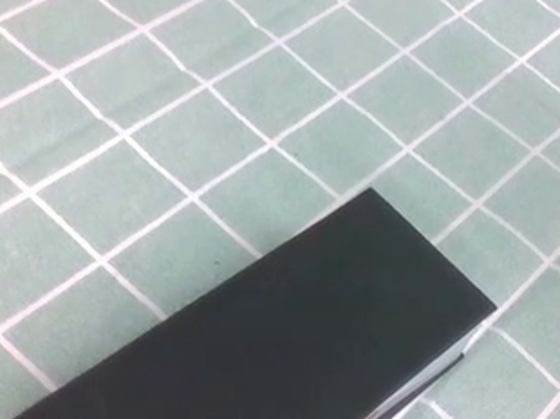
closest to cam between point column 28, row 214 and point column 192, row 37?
point column 28, row 214
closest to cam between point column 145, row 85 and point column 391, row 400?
point column 391, row 400
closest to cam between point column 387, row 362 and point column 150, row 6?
point column 387, row 362
